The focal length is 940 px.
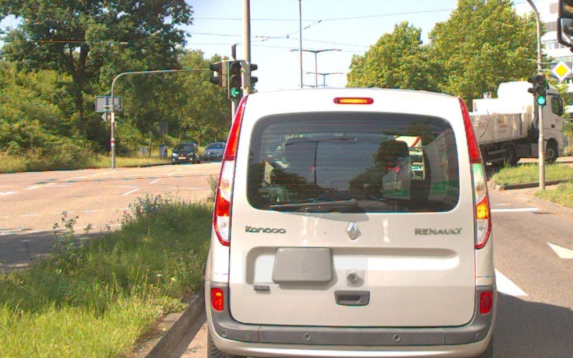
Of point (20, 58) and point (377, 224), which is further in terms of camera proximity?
point (20, 58)

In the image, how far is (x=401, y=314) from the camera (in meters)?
5.28

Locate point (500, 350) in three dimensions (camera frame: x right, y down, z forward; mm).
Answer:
(1220, 931, 5329)

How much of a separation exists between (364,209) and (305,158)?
1956mm

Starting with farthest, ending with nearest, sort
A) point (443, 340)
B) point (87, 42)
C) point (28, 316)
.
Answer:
point (87, 42) → point (28, 316) → point (443, 340)

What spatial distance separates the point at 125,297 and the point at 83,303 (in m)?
0.32

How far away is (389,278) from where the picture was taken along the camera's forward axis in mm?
5316

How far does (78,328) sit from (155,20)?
68998 mm

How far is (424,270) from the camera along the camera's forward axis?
5.31 meters

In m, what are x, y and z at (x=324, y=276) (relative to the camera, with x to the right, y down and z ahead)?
(0.22, 0.54, 5.44)

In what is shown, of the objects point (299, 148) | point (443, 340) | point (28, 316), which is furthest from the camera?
point (299, 148)

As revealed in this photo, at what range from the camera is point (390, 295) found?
5.27 metres

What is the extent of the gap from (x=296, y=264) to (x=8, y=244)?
33.6ft

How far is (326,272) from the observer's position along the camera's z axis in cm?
543

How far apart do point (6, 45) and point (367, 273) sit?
73.0 m

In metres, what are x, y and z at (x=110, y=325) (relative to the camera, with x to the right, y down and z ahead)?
(-1.19, 0.94, 6.43)

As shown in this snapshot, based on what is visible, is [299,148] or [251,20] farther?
[251,20]

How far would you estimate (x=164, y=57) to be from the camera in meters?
76.6

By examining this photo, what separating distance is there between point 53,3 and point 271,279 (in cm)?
6636

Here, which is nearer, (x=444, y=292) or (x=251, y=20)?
(x=444, y=292)

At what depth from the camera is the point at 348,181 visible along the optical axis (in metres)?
5.37

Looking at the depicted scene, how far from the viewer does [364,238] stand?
5.21m

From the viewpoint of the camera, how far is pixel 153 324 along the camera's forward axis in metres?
6.64
